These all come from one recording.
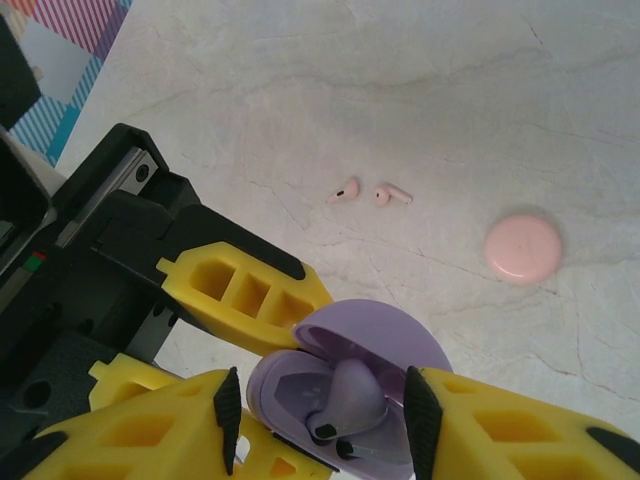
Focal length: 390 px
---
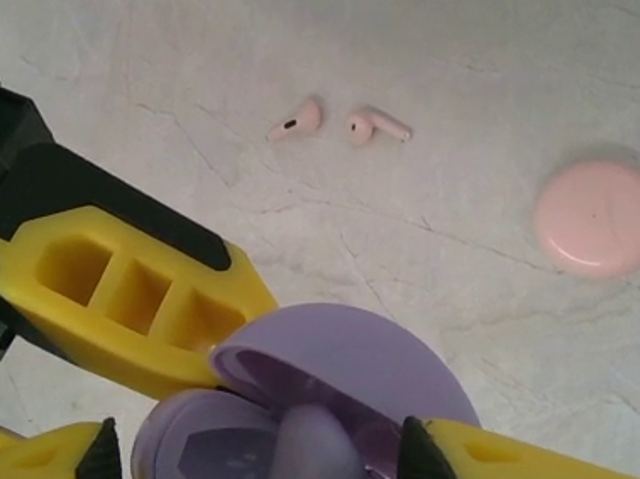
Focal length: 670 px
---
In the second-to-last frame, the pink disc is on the right.
